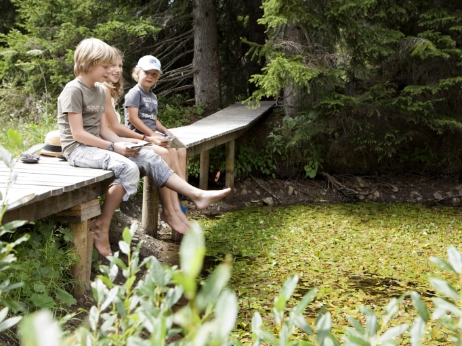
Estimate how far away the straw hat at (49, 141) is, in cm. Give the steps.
Endpoints: (53, 130), (53, 156)
True size ≈ 22.0 cm
Size in the image = 156 - 130 = 26 px
Focal length ≈ 490 px
Depth = focal length × true size / size in the image = 490 × 22.0 / 26 = 414.6 cm
